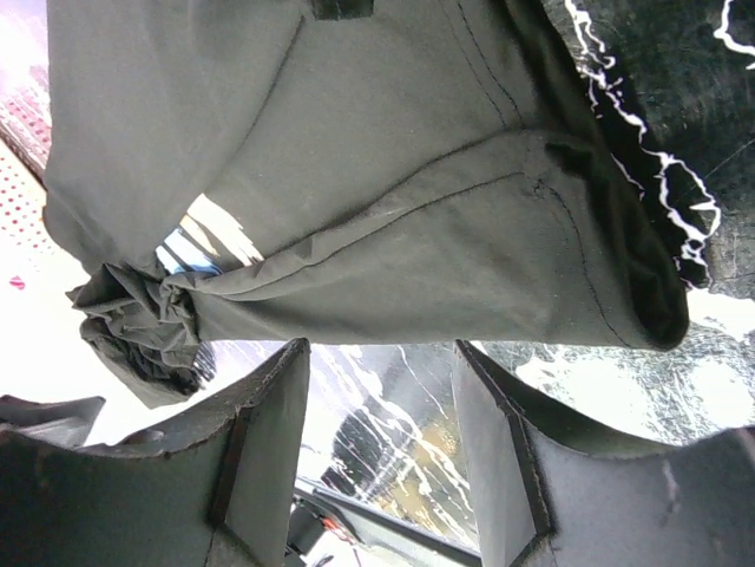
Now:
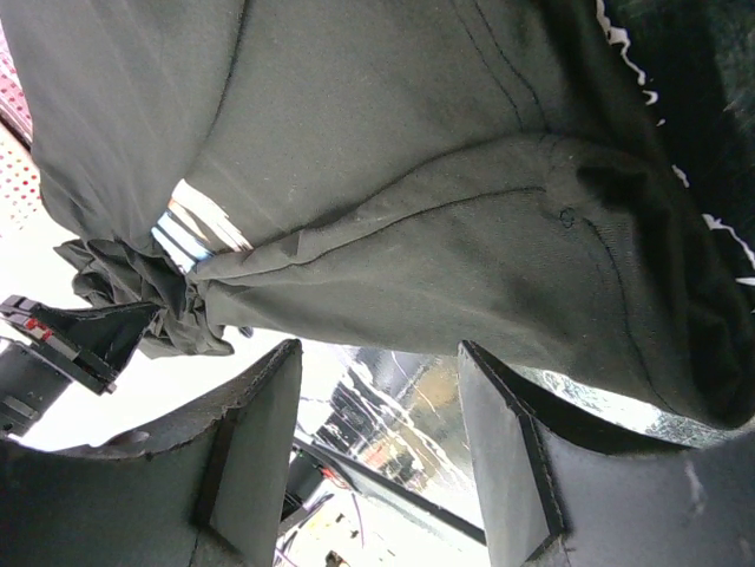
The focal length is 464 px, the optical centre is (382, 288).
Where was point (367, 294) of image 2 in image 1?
[370, 290]
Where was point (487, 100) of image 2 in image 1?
[480, 110]
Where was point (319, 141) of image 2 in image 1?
[340, 150]
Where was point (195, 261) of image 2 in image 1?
[199, 278]
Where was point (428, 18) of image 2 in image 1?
[438, 50]
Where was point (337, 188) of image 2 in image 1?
[352, 191]
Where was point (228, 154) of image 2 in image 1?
[253, 168]
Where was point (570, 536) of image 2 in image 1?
on the gripper
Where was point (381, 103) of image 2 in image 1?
[396, 116]
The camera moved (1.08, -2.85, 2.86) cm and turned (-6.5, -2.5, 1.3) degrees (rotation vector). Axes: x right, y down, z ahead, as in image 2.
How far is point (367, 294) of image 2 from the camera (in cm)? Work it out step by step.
Match in image 1: (370, 290)
Lens distortion: small
With the camera's turn undone = (370, 290) rotated by (6.5, 2.5, -1.3) degrees = (390, 237)
Parallax in y = 237 − 294 = -57 px
Pixels from centre = 237 − 288 = -51 px
Depth = (focal length × move down − pixels from centre × move ahead) / parallax = (464 × (-2.85) − (-51) × 2.86) / (-57) = (-1322.4 − (-145.86)) / (-57) = -1176.54 / (-57) = 20.6 cm
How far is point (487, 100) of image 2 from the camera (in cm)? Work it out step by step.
Match in image 1: (480, 110)
Lens distortion: small
With the camera's turn undone = (480, 110) rotated by (6.5, 2.5, -1.3) degrees = (502, 42)
Parallax in y = 42 − 100 = -58 px
Pixels from centre = 42 − 288 = -246 px
Depth = (focal length × move down − pixels from centre × move ahead) / parallax = (464 × (-2.85) − (-246) × 2.86) / (-58) = (-1322.4 − (-703.56)) / (-58) = -618.84 / (-58) = 10.7 cm
